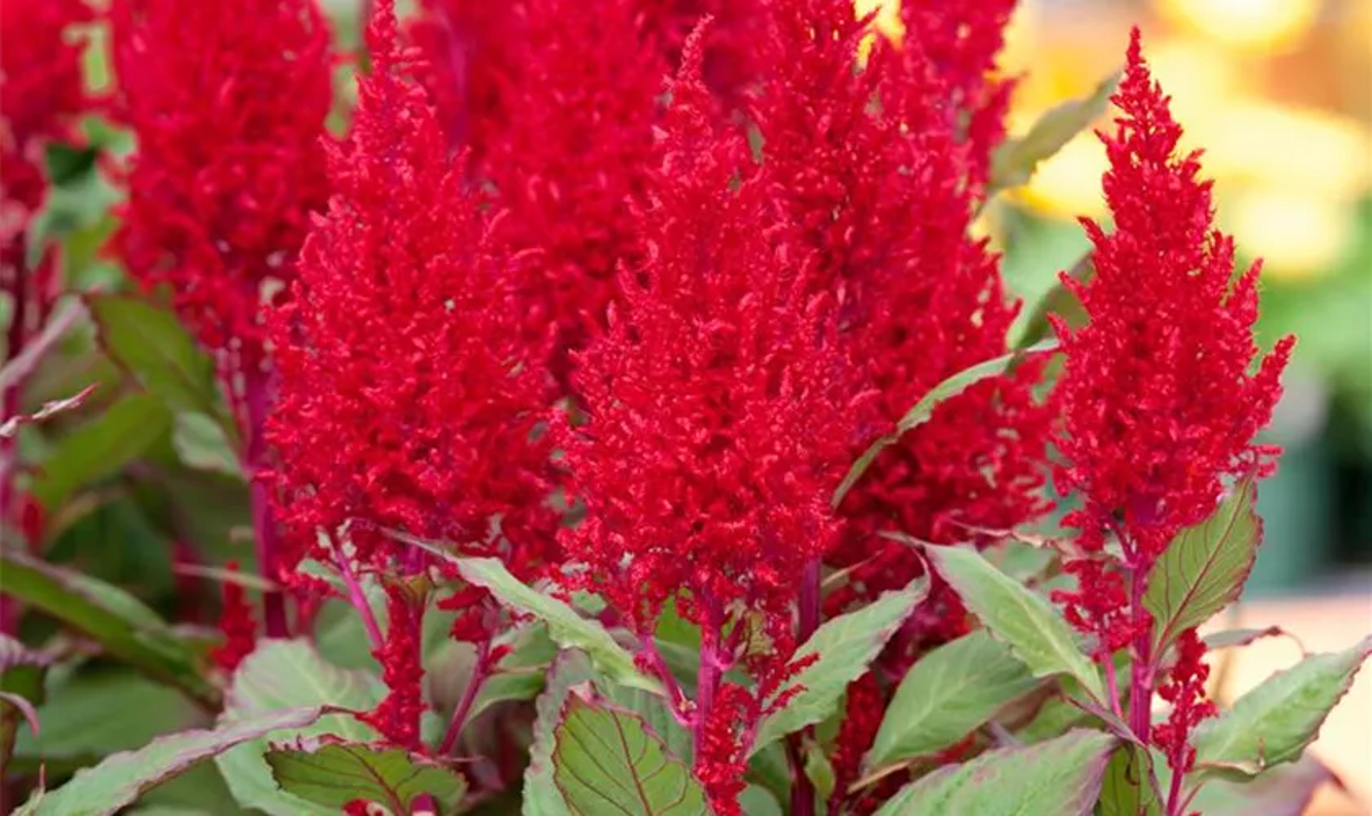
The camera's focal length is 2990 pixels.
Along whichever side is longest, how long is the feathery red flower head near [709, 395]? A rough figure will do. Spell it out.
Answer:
ninety-six millimetres
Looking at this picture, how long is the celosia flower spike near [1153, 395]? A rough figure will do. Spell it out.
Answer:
one hundred forty-five millimetres
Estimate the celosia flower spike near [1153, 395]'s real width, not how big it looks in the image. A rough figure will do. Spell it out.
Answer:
forty-one millimetres
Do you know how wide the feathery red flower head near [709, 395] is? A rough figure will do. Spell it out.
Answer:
forty-eight millimetres
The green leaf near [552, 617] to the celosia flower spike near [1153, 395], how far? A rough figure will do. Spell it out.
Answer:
one hundred twenty-one millimetres
